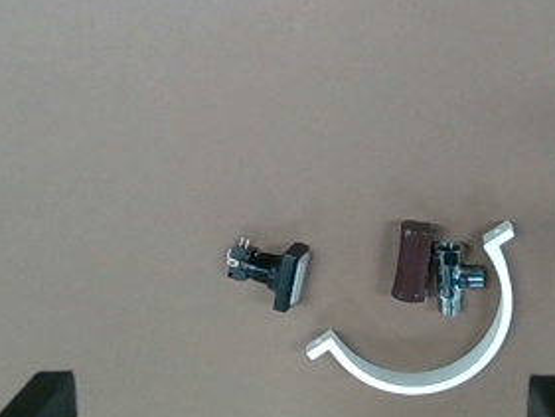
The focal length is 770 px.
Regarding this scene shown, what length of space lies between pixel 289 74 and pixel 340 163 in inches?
3.27

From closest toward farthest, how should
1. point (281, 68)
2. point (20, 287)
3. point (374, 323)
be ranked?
point (281, 68) → point (374, 323) → point (20, 287)

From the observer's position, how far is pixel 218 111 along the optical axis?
627mm

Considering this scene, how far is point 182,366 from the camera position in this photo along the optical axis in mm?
694

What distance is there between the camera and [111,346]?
70.0 cm

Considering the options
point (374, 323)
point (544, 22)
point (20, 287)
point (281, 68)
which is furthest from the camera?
point (20, 287)

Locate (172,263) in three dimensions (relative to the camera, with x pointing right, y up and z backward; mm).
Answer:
(-87, -46, -669)

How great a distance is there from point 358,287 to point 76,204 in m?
0.25

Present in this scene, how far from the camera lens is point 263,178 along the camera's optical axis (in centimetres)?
63.6

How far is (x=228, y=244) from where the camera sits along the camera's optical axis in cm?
65.7

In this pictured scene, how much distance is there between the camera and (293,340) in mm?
671

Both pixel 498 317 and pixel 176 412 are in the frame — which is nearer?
pixel 498 317

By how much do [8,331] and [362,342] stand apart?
31.2 cm

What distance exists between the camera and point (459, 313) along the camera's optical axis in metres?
0.64

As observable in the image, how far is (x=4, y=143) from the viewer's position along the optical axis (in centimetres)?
66.3

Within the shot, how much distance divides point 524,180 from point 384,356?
7.55 inches

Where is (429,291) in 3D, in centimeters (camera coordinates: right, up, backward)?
(12.7, -6.8, -63.7)

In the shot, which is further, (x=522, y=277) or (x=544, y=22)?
(x=522, y=277)

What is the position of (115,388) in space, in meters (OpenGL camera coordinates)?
(-0.141, -0.157, -0.710)

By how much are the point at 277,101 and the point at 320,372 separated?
9.32 inches

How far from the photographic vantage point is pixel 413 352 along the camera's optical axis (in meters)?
0.66

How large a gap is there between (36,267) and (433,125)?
362 mm

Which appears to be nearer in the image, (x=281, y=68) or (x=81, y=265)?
(x=281, y=68)
